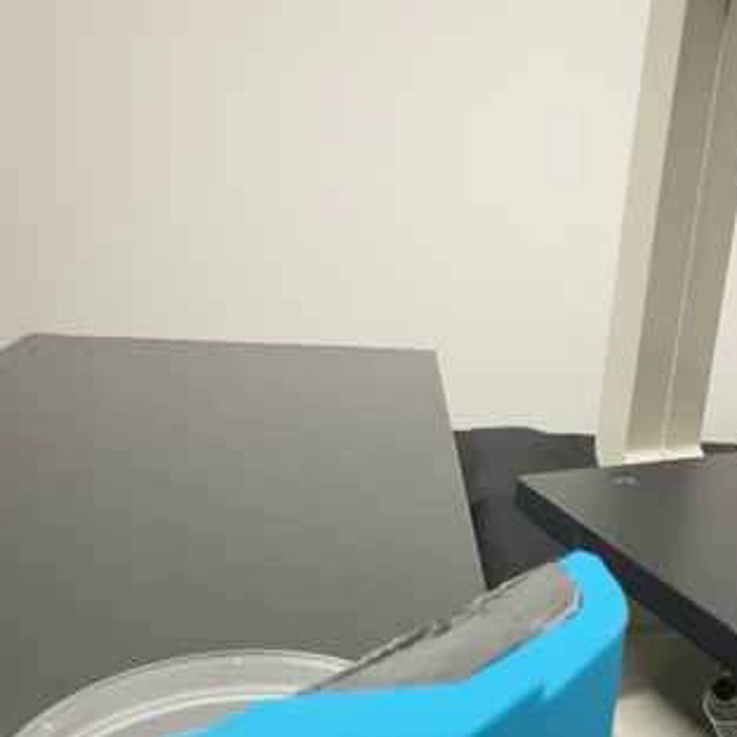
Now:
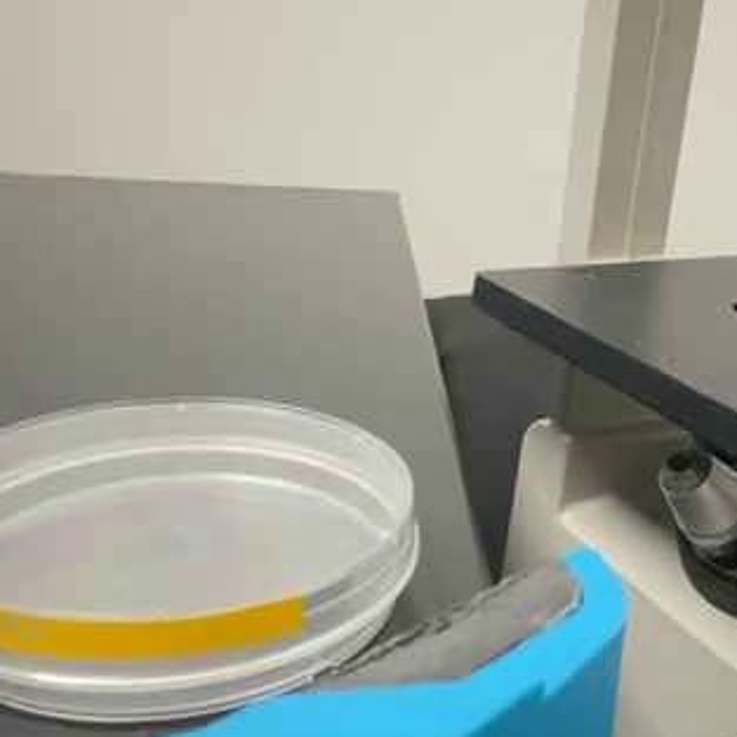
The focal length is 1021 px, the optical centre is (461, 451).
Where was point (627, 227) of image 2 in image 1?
[664, 416]
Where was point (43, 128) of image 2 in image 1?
[93, 267]
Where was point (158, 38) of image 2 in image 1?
[207, 186]
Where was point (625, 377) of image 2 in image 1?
[668, 608]
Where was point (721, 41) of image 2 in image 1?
out of view
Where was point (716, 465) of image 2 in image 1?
out of view
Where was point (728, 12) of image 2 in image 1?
out of view
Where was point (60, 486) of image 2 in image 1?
out of view
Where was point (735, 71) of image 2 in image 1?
out of view
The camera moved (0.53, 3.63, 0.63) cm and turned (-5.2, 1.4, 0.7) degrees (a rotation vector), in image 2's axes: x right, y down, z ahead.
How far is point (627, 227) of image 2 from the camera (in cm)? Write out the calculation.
In image 1: (664, 416)
Lens distortion: small
With the camera's turn undone = (664, 416) rotated by (5.2, -1.4, -0.7) degrees = (639, 321)
Disparity in y = 321 - 227 = 94 px
Pixels from centre = 321 - 451 = -130 px
Depth = (focal length * move down - pixels from centre * move ahead) / disparity = (1021 * 3.63 - (-130) * 0.63) / 94 = (3706.23 - (-81.9)) / 94 = 3788.13 / 94 = 40.3 cm
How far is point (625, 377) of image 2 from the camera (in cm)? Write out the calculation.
In image 1: (668, 608)
Lens distortion: small
With the camera's turn undone = (668, 608) rotated by (5.2, -1.4, -0.7) degrees = (642, 511)
Disparity in y = 511 - 377 = 134 px
Pixels from centre = 511 - 451 = 60 px
Depth = (focal length * move down - pixels from centre * move ahead) / disparity = (1021 * 3.63 - 60 * 0.63) / 134 = (3706.23 - 37.8) / 134 = 3668.43 / 134 = 27.4 cm
